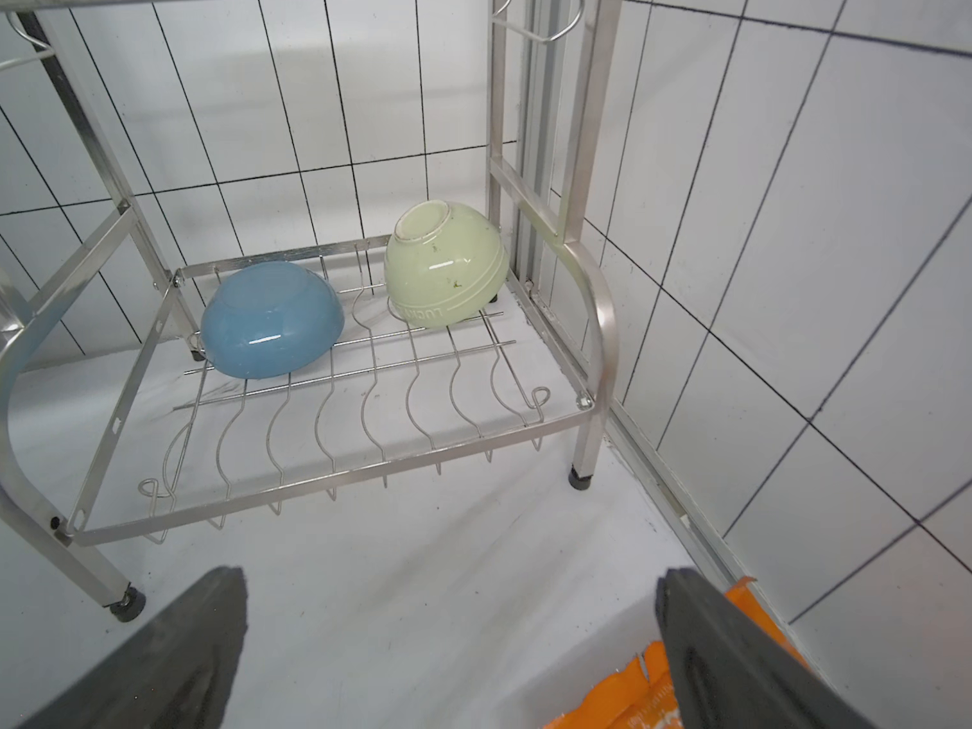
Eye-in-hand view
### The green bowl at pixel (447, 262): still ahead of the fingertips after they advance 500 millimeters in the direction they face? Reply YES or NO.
NO

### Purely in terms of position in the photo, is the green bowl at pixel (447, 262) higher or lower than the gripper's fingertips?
higher

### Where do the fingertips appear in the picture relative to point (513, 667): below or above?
above

